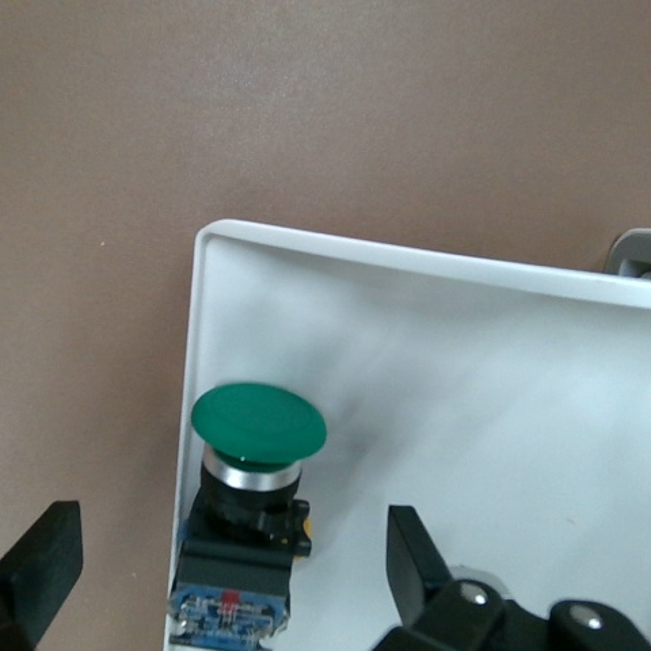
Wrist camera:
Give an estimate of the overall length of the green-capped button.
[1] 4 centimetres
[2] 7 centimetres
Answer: [1]
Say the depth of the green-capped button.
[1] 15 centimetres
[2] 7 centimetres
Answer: [1]
